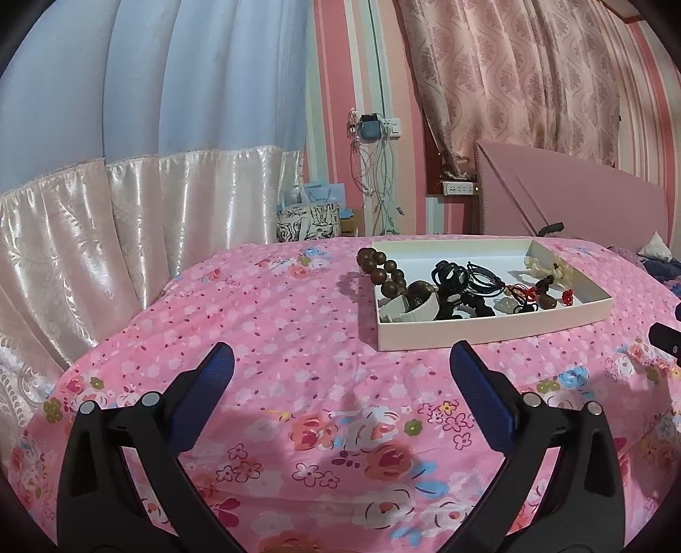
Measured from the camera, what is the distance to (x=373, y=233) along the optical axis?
122.1 cm

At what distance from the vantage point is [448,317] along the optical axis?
0.264 m

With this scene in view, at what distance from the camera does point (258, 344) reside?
26.2 centimetres

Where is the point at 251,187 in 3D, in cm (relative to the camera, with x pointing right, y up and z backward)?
(-22.5, 21.5, -62.0)

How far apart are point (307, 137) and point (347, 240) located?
2.534ft

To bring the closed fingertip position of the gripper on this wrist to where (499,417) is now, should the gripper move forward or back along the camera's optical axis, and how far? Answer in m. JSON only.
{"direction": "back", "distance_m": 0.069}

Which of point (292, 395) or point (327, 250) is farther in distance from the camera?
point (327, 250)

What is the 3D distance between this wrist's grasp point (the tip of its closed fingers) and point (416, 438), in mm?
99

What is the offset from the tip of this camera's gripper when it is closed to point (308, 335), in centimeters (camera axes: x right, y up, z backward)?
(-3.4, -3.3, -14.6)

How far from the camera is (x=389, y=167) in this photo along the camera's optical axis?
1.095 meters

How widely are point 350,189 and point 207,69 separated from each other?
850mm

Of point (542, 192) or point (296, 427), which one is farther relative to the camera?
point (542, 192)

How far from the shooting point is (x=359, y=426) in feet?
0.548

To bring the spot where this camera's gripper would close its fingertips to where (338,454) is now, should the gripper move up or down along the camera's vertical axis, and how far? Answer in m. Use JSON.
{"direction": "down", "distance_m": 0.088}

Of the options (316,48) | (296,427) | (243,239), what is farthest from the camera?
(316,48)

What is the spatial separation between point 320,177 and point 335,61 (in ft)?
1.896

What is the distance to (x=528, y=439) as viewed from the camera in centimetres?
4.5

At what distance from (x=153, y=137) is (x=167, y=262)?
0.751 ft

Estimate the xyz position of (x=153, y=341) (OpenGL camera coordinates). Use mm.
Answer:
(-208, -78, -232)

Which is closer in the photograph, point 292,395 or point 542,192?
point 292,395

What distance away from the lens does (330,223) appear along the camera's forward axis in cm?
82.3

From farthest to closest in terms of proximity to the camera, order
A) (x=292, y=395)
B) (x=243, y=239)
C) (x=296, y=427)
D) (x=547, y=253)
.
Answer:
(x=243, y=239), (x=547, y=253), (x=292, y=395), (x=296, y=427)

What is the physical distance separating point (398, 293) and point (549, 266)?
0.307 meters

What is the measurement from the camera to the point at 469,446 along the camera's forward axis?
134mm

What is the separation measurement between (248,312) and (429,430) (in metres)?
0.248

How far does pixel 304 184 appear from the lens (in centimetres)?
114.4

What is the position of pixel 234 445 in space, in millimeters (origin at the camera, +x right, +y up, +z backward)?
(-76, -126, -149)
